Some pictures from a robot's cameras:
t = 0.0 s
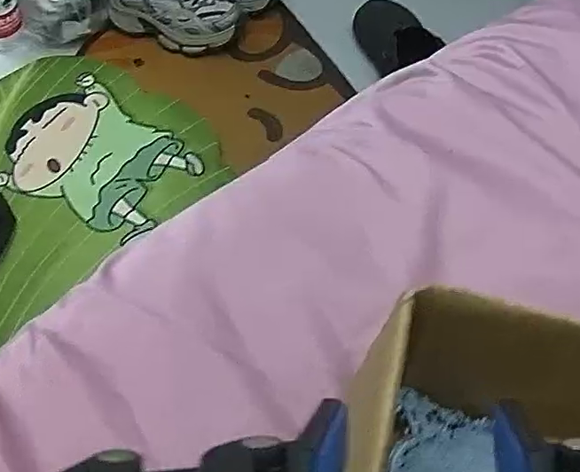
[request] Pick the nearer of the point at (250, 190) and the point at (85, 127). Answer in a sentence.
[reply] The nearer to the camera, of the point at (250, 190) and the point at (85, 127), is the point at (250, 190).
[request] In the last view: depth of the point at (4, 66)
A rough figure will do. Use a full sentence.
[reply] The distance between the camera and the point at (4, 66) comes out to 1.06 meters.
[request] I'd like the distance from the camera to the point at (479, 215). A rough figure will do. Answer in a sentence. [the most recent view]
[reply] From the lens, the point at (479, 215) is about 0.33 meters away.
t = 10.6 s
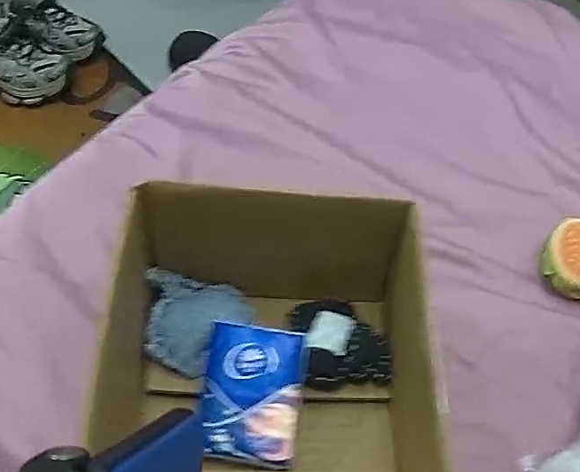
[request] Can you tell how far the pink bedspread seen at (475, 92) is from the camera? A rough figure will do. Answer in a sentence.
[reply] The distance between the camera and the pink bedspread seen at (475, 92) comes out to 0.54 meters.
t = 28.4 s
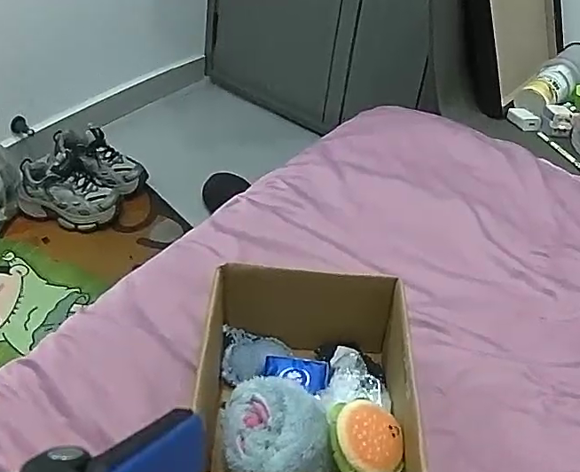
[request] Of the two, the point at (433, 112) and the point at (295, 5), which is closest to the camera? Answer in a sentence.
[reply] Between the point at (433, 112) and the point at (295, 5), the one that comes first in depth is the point at (433, 112).
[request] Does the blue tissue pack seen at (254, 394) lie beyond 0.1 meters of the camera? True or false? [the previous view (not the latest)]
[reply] True.
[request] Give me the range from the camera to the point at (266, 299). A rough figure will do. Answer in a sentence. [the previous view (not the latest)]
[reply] The point at (266, 299) has a depth from the camera of 0.41 meters.
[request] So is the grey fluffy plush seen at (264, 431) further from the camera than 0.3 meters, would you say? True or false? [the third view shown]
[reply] True.
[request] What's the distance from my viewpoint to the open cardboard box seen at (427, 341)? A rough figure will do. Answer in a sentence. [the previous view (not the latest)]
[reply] The open cardboard box seen at (427, 341) lies at roughly 0.30 meters from the camera.
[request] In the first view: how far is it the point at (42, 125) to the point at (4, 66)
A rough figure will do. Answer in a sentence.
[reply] Taking depth into account, the point at (42, 125) and the point at (4, 66) are 0.18 meters apart.
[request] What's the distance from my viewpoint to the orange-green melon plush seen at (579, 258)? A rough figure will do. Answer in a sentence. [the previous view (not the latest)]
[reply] The picture puts the orange-green melon plush seen at (579, 258) at a depth of 0.42 meters.
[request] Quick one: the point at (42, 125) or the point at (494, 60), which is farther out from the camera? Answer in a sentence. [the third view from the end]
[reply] Of the two, the point at (494, 60) and the point at (42, 125), the farther is the point at (42, 125).
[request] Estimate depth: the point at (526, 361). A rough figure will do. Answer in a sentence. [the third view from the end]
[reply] The camera is separated from the point at (526, 361) by 0.22 meters.
